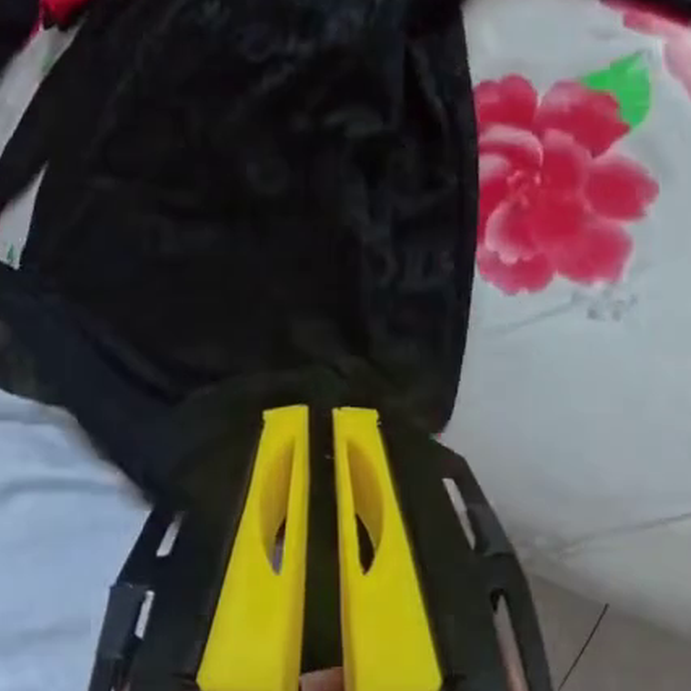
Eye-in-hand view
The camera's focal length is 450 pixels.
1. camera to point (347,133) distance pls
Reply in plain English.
The distance between the lens and point (347,133) is 282 mm.
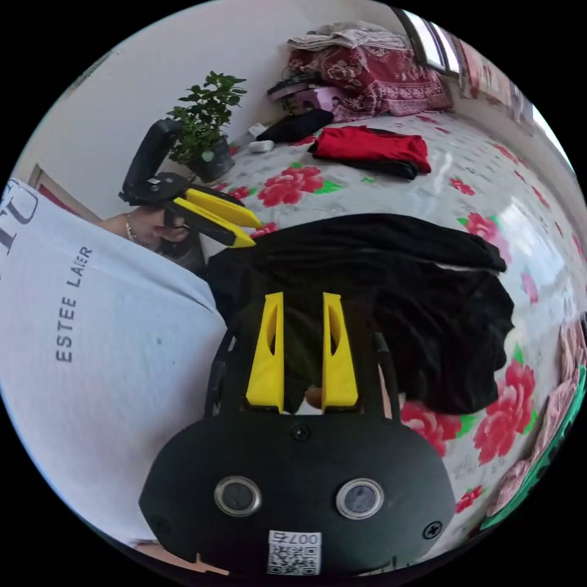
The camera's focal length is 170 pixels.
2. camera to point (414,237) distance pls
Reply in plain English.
The distance between the lens and point (414,237) is 262 mm.
